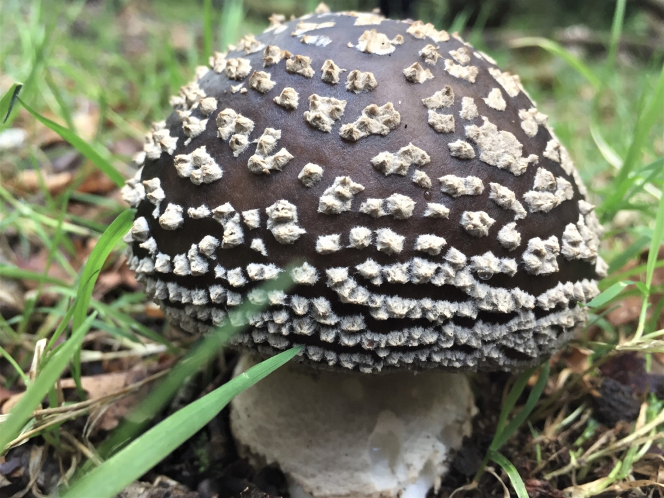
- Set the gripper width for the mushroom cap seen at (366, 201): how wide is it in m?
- 0.080 m
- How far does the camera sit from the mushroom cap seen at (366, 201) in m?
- 0.122 m
